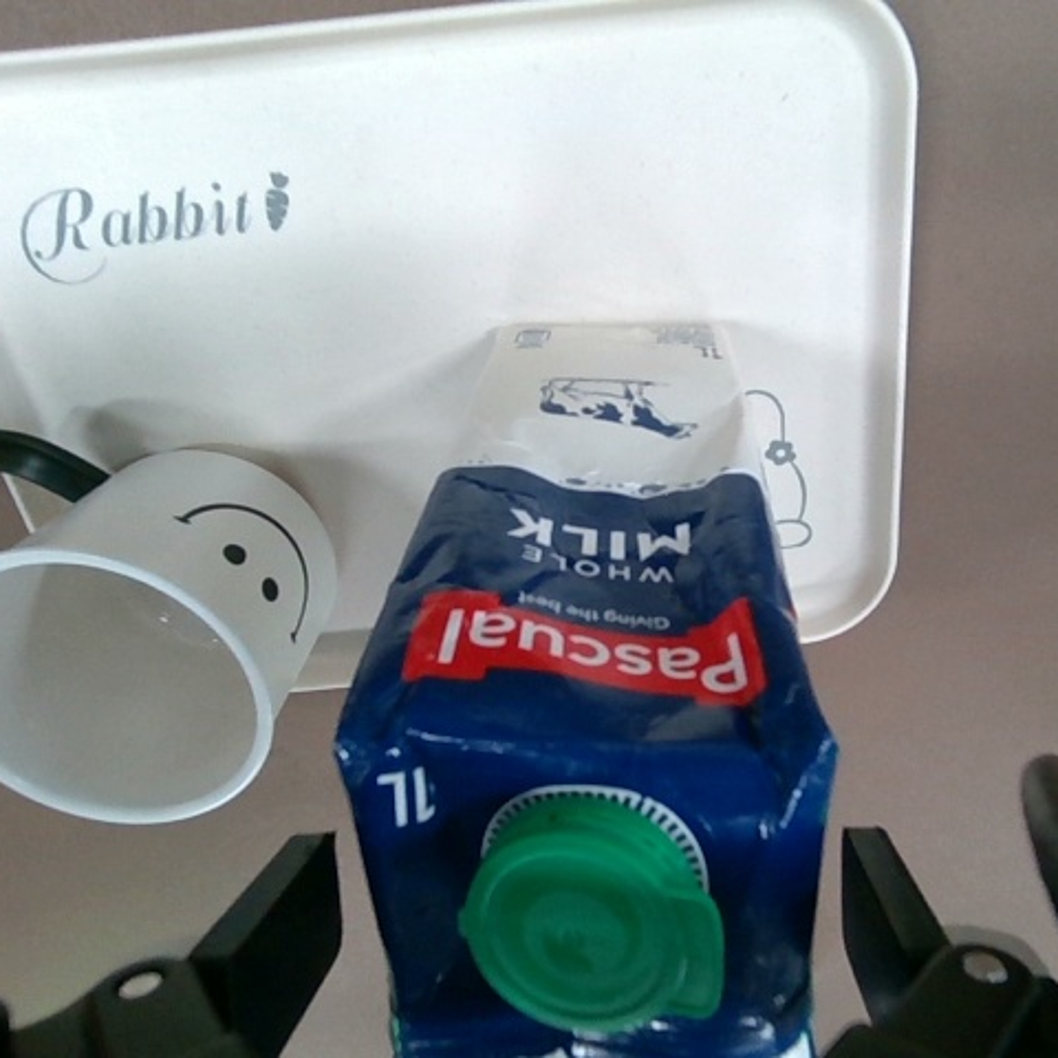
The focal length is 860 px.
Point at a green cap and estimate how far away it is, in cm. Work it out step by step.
Location: (589, 924)
Endpoints: (463, 913), (717, 913)
Apparent size = 717 - 463 = 254 px
True size: about 3.5 cm
Depth = focal length * true size / apparent size = 860 * 3.5 / 254 = 11.9 cm
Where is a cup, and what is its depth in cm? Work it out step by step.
Location: (124, 651)
Endpoints: (106, 821), (142, 459)
Apparent size = sqrt((142 - 106)^2 + (821 - 459)^2) = 364 px
True size: about 11.4 cm
Depth = focal length * true size / apparent size = 860 * 11.4 / 364 = 26.9 cm
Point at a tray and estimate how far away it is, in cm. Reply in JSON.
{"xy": [256, 243], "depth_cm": 26.6}
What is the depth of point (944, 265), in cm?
28.1
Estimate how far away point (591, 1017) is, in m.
0.118
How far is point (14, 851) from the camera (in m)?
0.380
